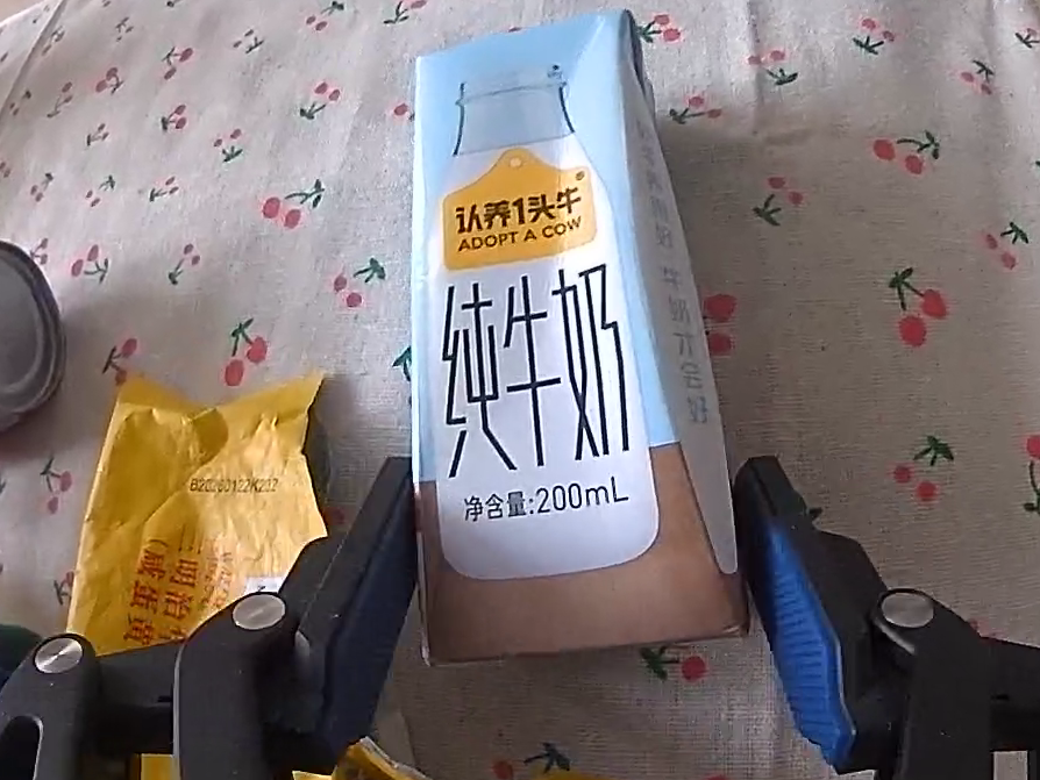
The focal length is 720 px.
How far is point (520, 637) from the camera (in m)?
0.094
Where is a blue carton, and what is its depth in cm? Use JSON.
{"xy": [569, 458], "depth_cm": 10.2}
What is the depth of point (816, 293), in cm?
14.6
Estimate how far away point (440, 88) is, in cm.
13.8
